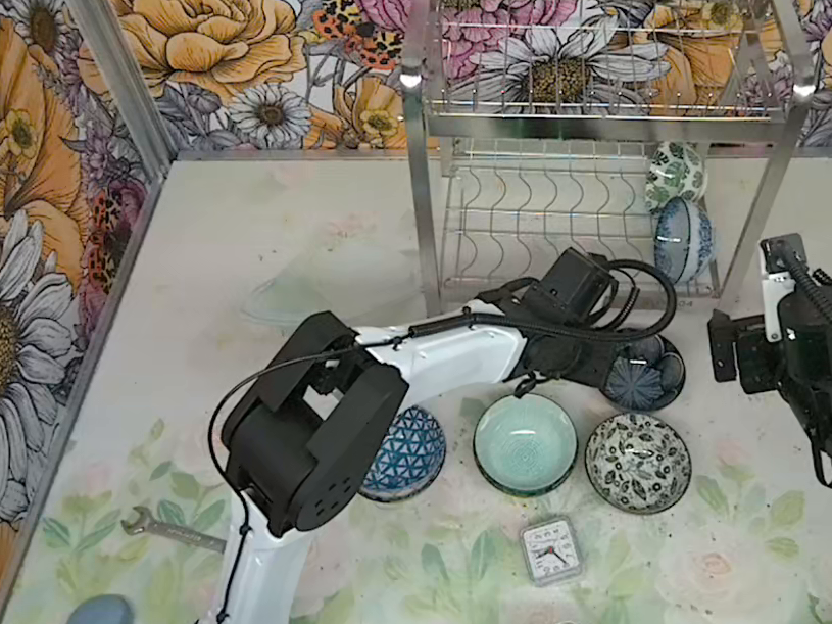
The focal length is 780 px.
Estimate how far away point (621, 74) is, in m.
1.145
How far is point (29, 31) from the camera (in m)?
0.920
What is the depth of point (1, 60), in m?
0.867
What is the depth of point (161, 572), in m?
0.830
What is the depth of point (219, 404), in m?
0.514
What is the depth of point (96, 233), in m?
1.071
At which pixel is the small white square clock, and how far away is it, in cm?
(552, 553), 82.6 cm
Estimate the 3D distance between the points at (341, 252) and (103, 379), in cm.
33.9
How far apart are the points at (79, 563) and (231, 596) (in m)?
0.350
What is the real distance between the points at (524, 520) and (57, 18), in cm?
84.1
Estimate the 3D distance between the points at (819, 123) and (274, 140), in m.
0.875
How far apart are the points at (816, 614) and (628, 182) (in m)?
0.596
